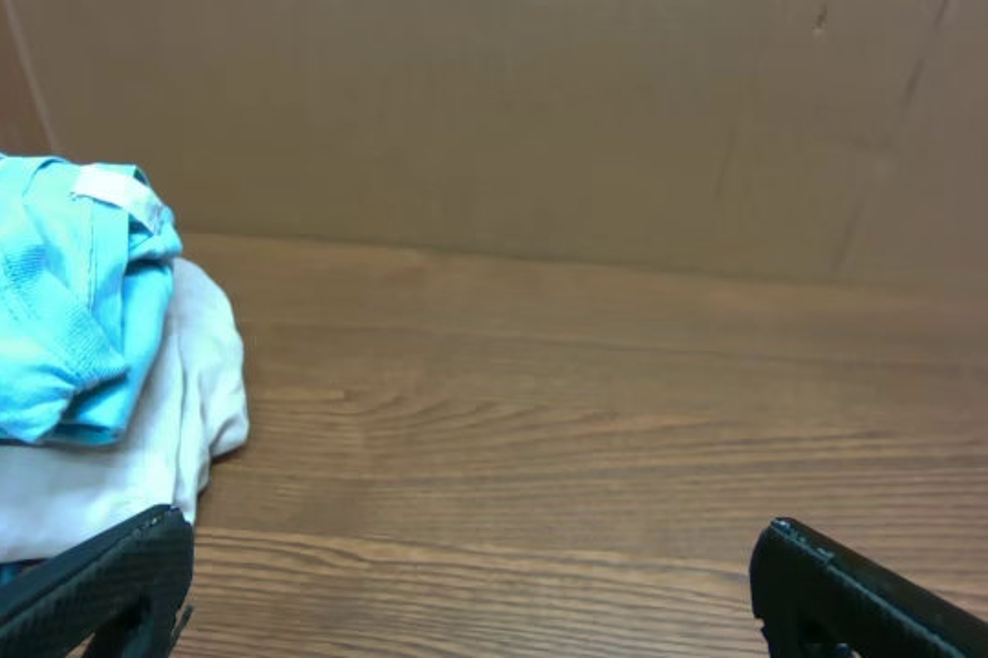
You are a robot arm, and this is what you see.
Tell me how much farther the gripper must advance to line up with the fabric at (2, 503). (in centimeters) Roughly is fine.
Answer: 11 cm
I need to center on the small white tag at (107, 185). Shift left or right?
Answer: left
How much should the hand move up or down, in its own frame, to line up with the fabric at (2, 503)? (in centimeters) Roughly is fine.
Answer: 10 cm down
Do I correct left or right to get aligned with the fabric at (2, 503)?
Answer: left
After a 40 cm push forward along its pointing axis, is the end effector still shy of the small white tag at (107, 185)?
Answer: no
